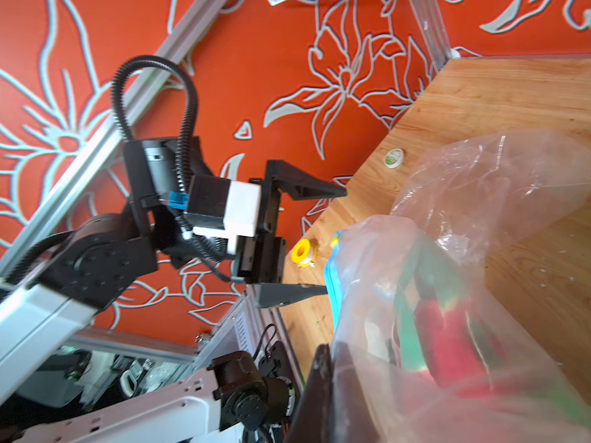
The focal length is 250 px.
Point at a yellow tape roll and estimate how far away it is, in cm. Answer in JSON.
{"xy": [303, 252], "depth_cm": 60.8}
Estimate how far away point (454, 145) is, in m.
0.491
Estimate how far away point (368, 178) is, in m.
0.605
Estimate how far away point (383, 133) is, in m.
0.701
